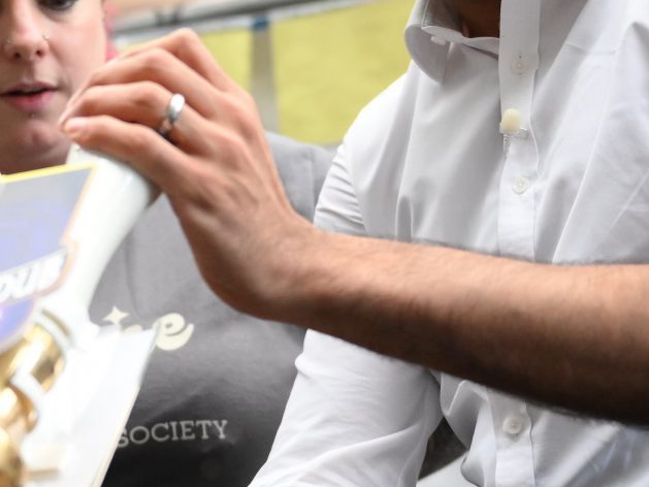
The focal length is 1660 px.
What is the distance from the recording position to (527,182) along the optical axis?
1158mm

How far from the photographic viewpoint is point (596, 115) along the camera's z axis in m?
1.12

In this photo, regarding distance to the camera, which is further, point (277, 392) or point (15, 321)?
point (277, 392)

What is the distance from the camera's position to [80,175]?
75cm

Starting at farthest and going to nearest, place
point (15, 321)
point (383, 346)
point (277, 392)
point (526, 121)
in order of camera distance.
point (277, 392), point (526, 121), point (383, 346), point (15, 321)

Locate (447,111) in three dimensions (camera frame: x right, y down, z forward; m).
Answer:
(0.09, -0.10, 1.25)

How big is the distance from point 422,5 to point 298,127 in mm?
679

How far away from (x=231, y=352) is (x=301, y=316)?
594 millimetres

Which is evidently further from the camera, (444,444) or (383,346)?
(444,444)

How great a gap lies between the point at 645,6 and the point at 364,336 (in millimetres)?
388

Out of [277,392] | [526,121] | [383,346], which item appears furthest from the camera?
[277,392]

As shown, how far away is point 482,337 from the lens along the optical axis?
33.2 inches

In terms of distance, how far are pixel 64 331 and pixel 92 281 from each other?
3 cm

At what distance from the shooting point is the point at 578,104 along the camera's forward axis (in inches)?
44.8

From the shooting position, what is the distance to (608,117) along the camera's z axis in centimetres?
110

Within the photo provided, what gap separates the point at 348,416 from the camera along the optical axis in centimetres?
123

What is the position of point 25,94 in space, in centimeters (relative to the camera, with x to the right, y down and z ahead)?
(-28, -14, 155)

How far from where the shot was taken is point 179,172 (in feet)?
2.59

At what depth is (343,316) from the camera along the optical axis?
2.75ft

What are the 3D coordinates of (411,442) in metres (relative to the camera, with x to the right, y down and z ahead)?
(0.06, 0.15, 1.25)

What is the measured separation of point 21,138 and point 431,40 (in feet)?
1.54

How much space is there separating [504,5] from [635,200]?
18 centimetres
